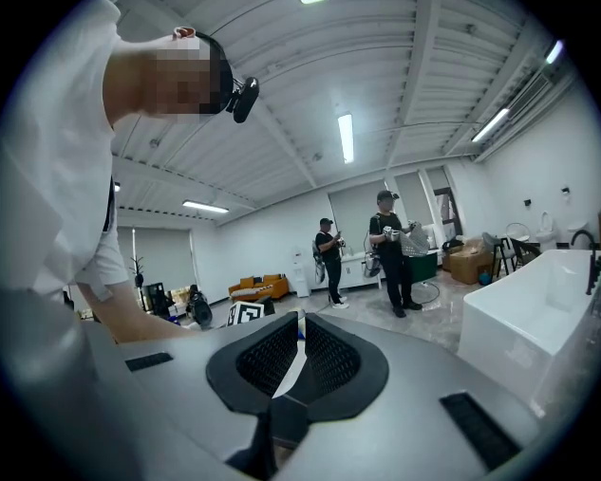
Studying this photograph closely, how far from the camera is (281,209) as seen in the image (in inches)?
154.80

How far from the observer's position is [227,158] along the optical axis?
6.710 feet

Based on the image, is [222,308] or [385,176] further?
[222,308]

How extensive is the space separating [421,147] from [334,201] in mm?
2511

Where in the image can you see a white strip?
(290, 373)

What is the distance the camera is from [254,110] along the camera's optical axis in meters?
1.196

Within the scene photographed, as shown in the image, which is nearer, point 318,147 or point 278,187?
point 318,147

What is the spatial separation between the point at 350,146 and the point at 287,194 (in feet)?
7.008

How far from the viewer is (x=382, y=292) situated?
8.109 feet

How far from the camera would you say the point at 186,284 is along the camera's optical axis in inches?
135.41

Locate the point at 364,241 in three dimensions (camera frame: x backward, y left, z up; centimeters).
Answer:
(-327.3, -151.9, -2.2)

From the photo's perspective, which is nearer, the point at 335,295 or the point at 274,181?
the point at 335,295

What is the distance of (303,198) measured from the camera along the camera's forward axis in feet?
12.343

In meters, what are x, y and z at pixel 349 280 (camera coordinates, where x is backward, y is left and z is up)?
(-2.922, -1.052, -0.852)

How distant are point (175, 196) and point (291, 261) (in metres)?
3.234

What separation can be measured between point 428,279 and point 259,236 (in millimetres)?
4322

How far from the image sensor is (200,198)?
2975mm

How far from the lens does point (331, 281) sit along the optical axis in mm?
2421
